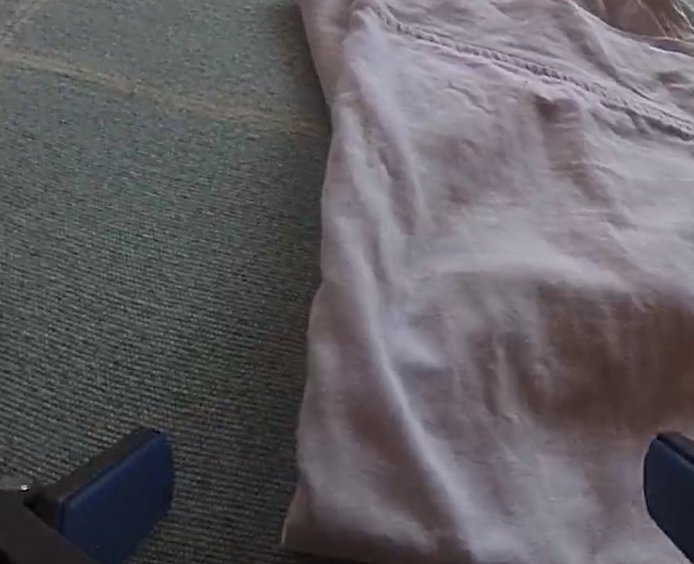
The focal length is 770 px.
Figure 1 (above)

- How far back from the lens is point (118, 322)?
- About 0.177 m
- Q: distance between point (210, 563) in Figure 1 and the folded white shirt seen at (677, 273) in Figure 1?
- About 0.154 m
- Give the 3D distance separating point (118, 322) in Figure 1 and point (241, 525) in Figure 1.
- About 0.057 m
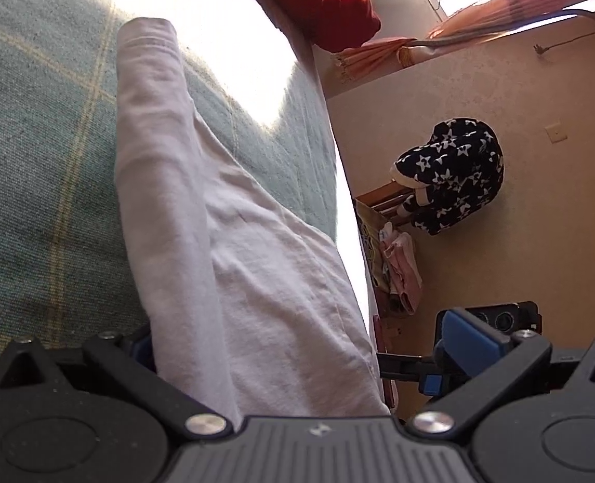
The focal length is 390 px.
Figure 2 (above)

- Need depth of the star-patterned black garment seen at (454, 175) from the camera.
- About 1.221 m
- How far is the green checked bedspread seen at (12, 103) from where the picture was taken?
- About 0.148 m
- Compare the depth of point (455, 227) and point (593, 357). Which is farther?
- Point (455, 227)
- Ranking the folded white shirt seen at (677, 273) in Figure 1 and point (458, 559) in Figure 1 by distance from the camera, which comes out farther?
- The folded white shirt seen at (677, 273) in Figure 1
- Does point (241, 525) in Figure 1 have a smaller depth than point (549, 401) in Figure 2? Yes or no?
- No
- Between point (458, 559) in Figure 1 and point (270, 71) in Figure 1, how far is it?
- About 0.170 m
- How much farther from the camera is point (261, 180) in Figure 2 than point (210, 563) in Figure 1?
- 0.241 m
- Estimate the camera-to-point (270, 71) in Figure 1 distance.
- About 0.250 m
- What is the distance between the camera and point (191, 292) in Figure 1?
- About 0.186 m
